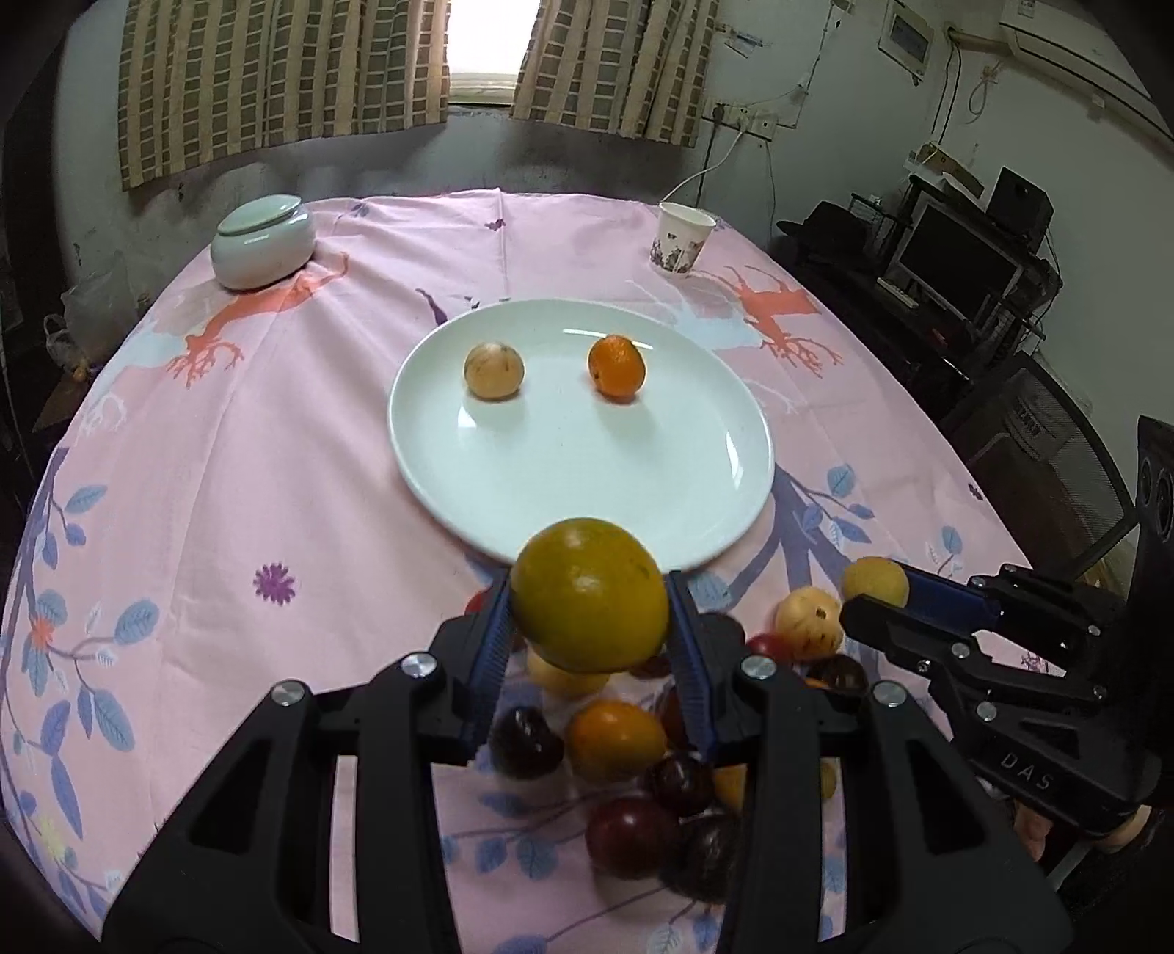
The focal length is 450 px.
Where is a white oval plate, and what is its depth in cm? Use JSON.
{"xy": [580, 470], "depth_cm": 28.6}
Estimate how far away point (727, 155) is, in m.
1.042
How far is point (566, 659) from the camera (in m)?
0.099
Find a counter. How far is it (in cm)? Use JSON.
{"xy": [221, 456], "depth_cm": 23.8}
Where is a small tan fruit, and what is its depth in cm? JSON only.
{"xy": [494, 371], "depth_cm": 29.3}
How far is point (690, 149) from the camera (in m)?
1.016
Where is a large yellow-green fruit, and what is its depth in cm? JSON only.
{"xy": [589, 595], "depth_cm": 9.5}
